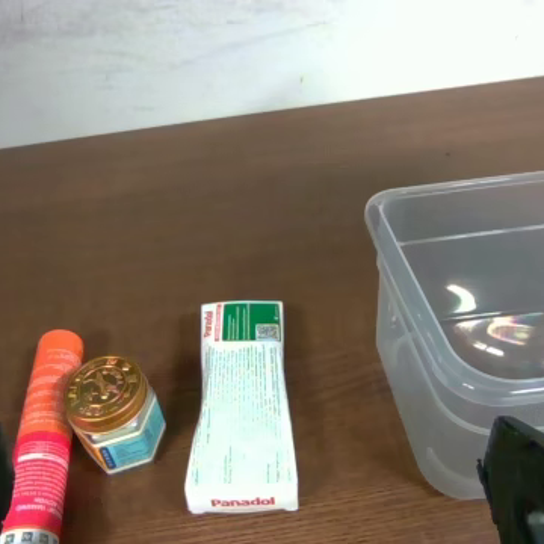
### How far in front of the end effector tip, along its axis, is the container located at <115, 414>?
roughly 10.6 cm

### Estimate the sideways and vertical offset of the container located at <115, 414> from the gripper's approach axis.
6.4 cm to the left, 8.9 cm down

